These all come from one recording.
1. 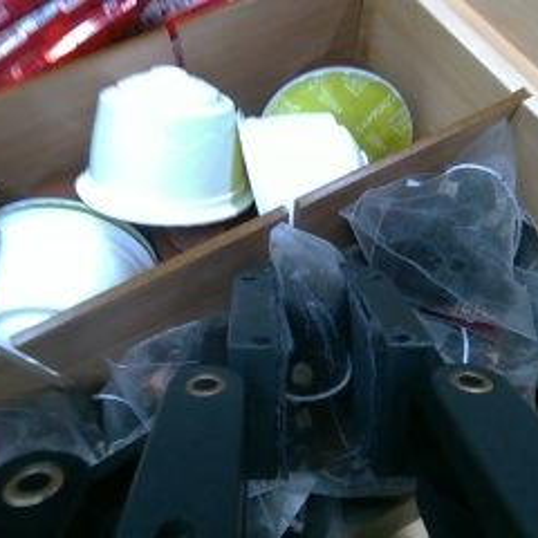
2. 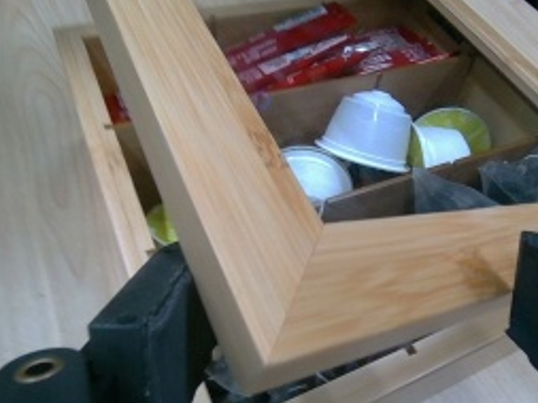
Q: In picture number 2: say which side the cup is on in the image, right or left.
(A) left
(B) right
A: B
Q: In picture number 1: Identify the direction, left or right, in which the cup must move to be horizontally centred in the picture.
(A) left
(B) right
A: B
